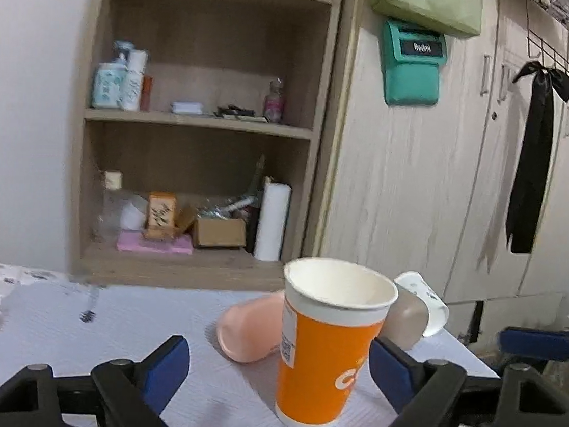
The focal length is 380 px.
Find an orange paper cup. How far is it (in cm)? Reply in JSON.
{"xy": [328, 317], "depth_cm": 25.5}
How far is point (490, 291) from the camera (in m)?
0.997
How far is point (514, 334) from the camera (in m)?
0.213
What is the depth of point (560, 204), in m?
0.985
